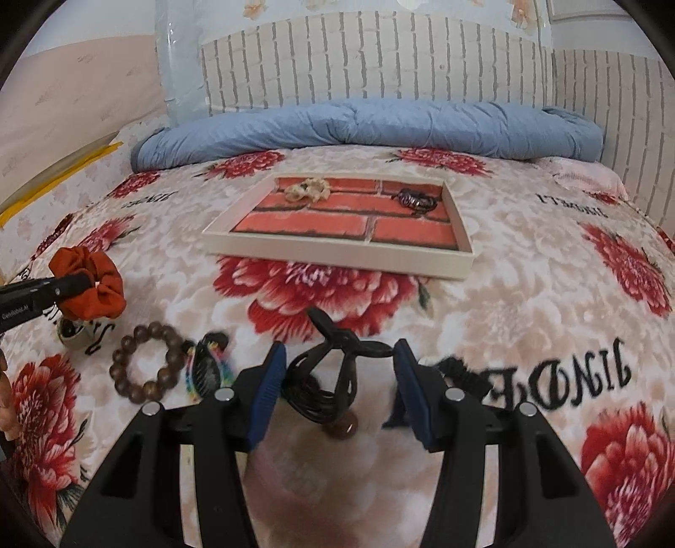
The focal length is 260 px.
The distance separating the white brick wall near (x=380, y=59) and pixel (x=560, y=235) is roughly 1.073 metres.
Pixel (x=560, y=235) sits 0.319 metres from the camera.
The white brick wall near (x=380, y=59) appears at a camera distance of 0.857 metres.
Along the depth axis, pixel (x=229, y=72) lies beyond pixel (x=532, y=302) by 0.700 metres.
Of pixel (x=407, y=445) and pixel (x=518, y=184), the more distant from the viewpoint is pixel (x=518, y=184).
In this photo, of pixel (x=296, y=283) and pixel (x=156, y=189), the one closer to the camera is pixel (x=296, y=283).
